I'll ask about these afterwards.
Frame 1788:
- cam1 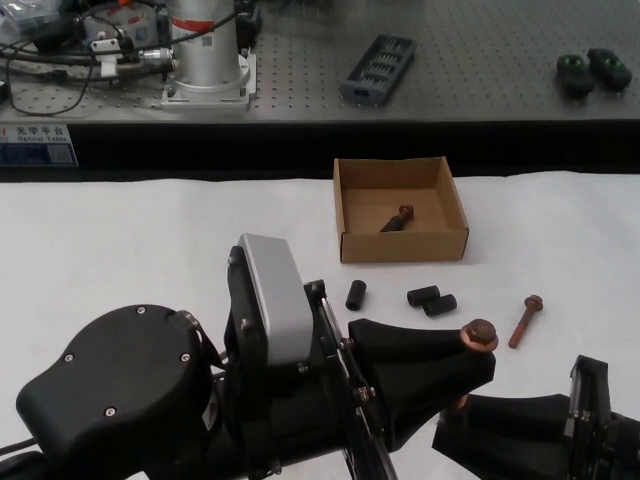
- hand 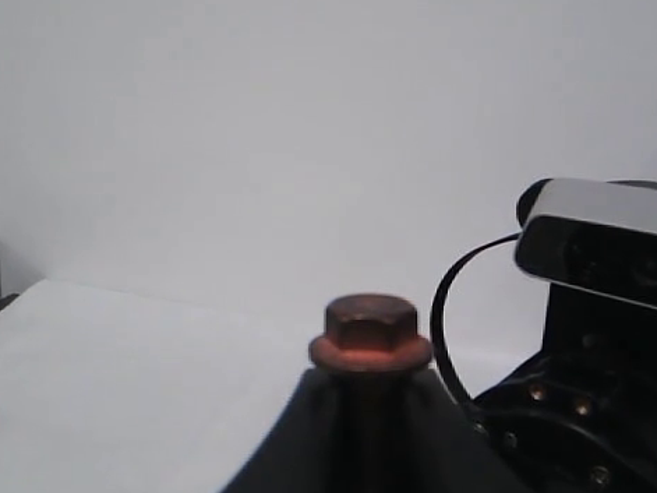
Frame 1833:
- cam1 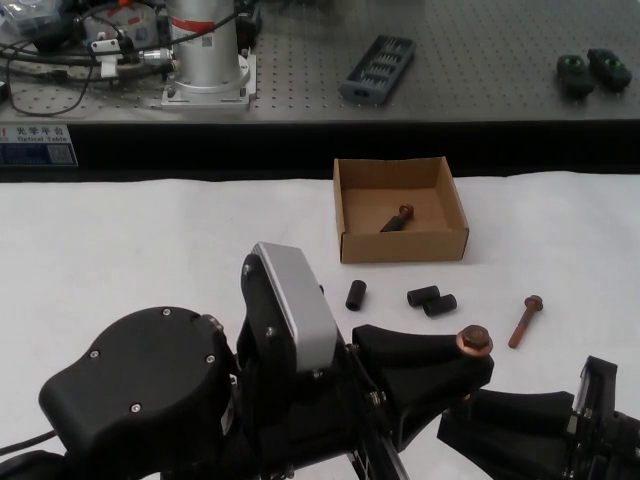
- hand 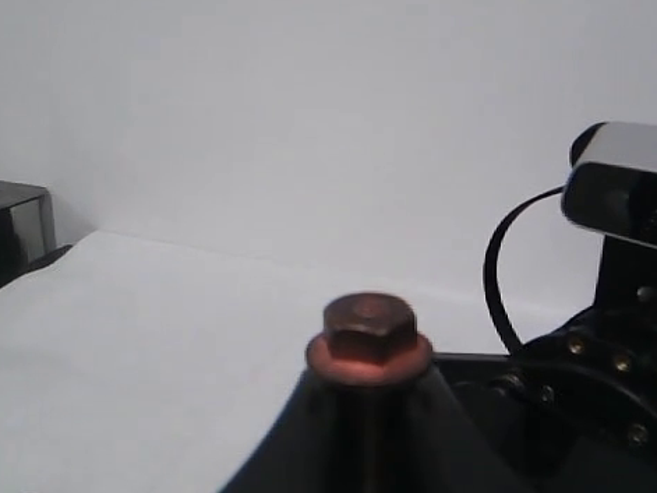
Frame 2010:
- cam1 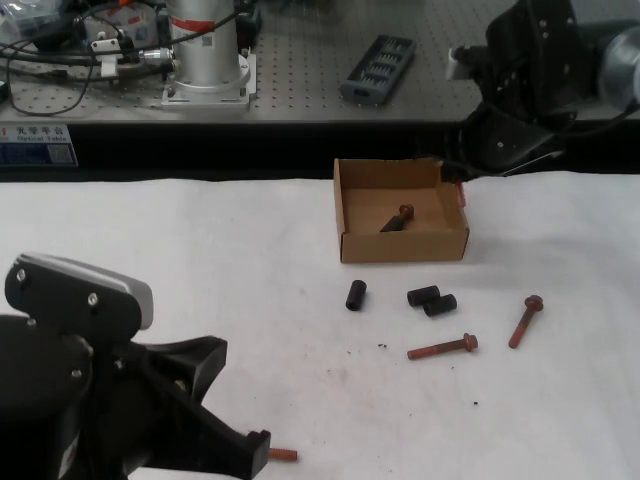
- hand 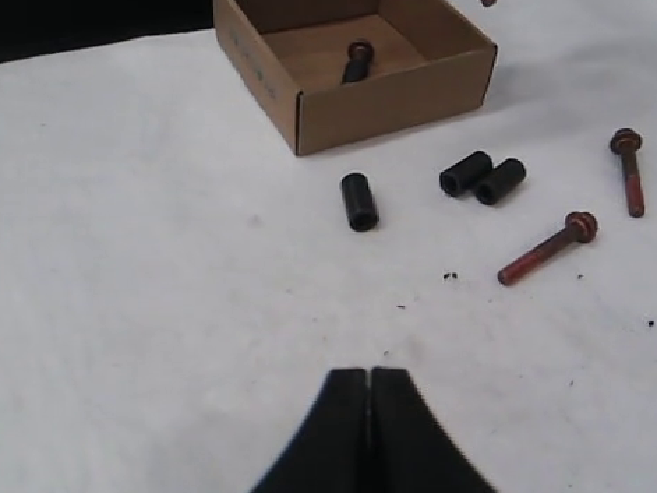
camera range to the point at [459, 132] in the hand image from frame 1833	63.1cm
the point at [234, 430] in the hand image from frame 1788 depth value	54.3cm
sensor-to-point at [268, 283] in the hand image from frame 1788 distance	73.6cm
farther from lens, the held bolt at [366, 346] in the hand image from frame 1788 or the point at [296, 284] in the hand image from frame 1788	The point at [296, 284] in the hand image from frame 1788
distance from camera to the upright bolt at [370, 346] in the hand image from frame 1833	9.9cm
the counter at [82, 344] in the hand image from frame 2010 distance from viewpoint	33.6cm
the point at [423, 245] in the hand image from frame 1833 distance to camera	68.4cm
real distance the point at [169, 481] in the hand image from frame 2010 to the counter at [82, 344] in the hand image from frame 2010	8.4cm
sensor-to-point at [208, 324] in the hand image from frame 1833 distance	59.7cm
